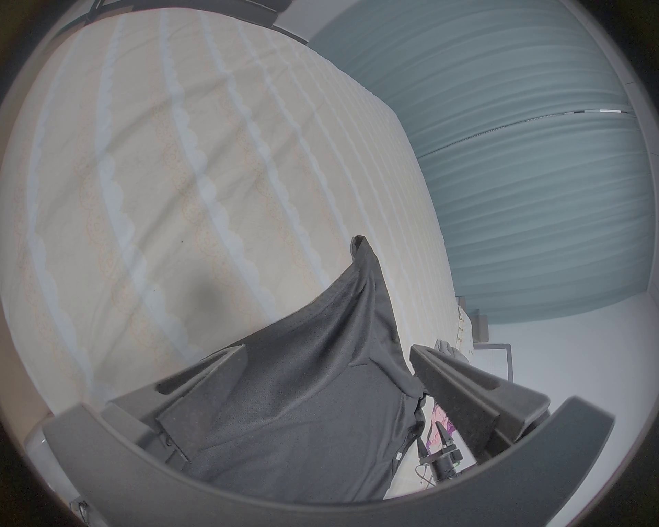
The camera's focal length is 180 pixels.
Is the surface at 488,290 farther from the camera than the surface at 368,398? Yes.
Not the pixel distance, the real one: how far is the surface at 476,294 from the surface at 368,398? 1.772 meters.
How far back from the lens is the surface at 476,294? 1.382 meters.
Camera distance of the surface at 200,231? 0.123 meters.
